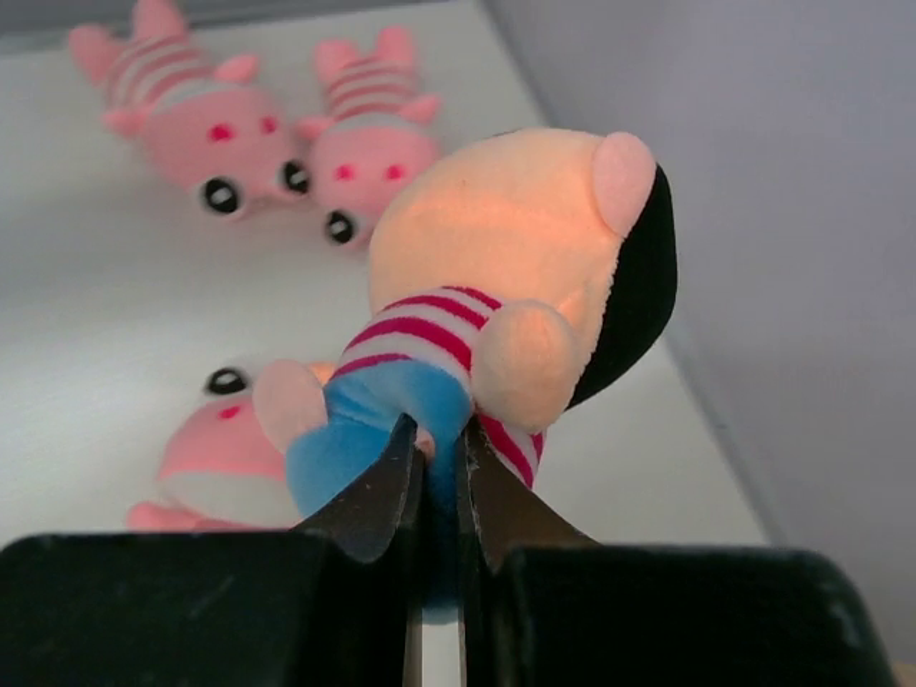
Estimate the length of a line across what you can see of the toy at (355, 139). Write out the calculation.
Actual size: about 10.4 cm
Endpoints: (310, 149), (428, 123)
Size in pixels = sqrt((428 - 310)^2 + (149 - 123)^2) = 121 px
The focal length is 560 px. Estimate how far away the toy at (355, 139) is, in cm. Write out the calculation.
Distance = focal length * actual size / size in pixels = 560 * 10.4 / 121 = 48.1 cm
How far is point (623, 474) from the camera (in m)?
0.517
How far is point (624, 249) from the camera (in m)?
0.159
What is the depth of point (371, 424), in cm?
13.8
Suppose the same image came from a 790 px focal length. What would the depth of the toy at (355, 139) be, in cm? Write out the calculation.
Distance = focal length * actual size / size in pixels = 790 * 10.4 / 121 = 67.9 cm
